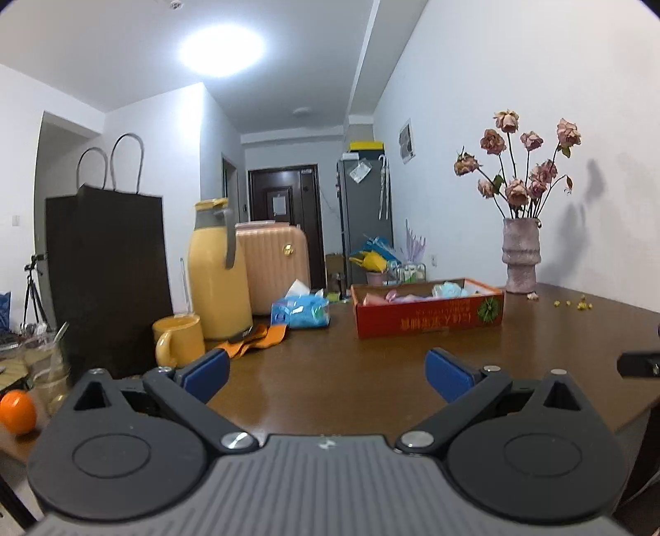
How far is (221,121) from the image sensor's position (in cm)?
354.8

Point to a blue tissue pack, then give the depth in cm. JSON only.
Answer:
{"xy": [300, 311], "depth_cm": 70.5}

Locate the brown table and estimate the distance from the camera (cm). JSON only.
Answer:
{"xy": [371, 379], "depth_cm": 43.6}

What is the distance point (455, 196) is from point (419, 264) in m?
0.923

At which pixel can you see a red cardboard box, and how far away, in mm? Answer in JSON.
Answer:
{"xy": [428, 316], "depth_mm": 601}

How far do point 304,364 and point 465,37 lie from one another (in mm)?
1768

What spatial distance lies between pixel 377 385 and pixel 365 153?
3.435m

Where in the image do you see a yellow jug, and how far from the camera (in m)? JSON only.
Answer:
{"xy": [218, 268], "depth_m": 0.639}

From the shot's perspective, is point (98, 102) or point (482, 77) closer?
point (482, 77)

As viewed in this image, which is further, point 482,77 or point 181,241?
point 181,241

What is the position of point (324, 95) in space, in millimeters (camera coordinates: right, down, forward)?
(-60, -2319, 3503)

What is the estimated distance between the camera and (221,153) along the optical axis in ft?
11.915

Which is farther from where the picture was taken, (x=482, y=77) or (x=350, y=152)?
(x=350, y=152)

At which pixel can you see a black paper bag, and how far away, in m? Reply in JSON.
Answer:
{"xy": [107, 272], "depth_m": 0.395}

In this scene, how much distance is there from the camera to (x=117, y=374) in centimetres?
38.2

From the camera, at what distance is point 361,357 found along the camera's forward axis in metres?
0.524

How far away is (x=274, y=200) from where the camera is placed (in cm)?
511.7

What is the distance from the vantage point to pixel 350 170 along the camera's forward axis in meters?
3.372

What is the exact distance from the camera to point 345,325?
2.335 feet

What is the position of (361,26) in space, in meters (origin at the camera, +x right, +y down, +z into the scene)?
(0.278, -2.152, 2.017)

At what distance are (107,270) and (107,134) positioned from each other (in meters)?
3.652

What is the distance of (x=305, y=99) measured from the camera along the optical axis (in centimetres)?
358.5

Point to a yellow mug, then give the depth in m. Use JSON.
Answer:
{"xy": [180, 339], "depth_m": 0.491}
